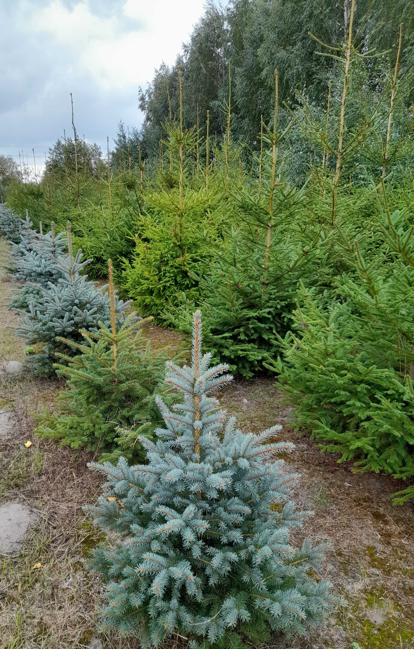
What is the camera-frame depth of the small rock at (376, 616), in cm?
168.4
